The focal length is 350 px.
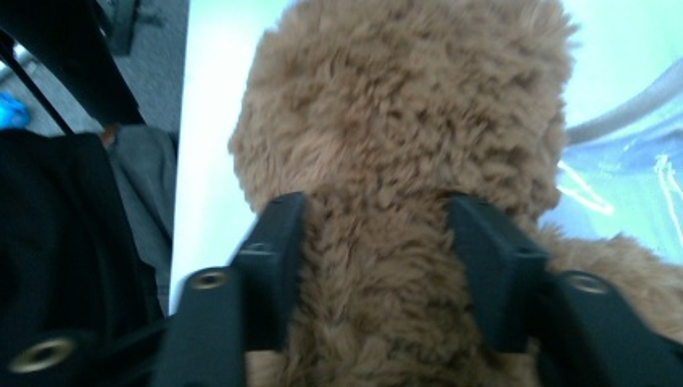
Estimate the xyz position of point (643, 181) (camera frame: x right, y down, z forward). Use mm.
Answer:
(184, -7, 211)

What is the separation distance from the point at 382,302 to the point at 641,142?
0.751 ft

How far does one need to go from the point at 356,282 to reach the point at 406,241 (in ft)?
0.058

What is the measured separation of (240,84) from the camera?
24.5 cm

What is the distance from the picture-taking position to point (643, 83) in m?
0.234

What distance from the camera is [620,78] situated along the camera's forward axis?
236 millimetres

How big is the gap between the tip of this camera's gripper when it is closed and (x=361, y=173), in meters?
0.015

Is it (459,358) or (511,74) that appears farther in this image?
(511,74)

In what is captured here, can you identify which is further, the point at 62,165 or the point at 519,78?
the point at 62,165

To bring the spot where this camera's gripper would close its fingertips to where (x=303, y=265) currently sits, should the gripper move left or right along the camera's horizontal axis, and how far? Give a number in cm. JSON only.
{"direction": "left", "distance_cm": 1.9}

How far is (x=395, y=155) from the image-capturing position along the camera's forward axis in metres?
0.106

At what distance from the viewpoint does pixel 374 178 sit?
105 mm

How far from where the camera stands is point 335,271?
3.71 inches

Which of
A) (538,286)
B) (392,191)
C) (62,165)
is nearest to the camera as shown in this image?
(538,286)

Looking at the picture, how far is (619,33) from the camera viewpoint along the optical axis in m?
0.248

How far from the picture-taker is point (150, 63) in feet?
3.540

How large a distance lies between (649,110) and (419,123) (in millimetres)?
217

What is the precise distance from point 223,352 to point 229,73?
234 mm

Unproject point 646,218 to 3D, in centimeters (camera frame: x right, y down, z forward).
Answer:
(17.9, 1.5, 20.3)

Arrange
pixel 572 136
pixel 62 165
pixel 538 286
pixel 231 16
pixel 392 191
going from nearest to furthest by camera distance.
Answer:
pixel 538 286 < pixel 392 191 < pixel 572 136 < pixel 231 16 < pixel 62 165

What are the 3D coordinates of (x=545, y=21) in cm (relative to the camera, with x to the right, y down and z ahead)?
(6.9, -5.8, 11.8)

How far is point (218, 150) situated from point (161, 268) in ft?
0.437

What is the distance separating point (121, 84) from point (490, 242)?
0.460 m

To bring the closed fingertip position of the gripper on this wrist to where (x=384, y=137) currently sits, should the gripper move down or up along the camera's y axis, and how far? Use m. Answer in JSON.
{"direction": "up", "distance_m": 0.024}

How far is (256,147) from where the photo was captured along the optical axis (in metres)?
0.127

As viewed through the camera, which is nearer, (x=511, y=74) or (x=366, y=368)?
(x=366, y=368)

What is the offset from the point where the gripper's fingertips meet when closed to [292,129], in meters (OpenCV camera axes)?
(-0.025, -0.028, 0.007)
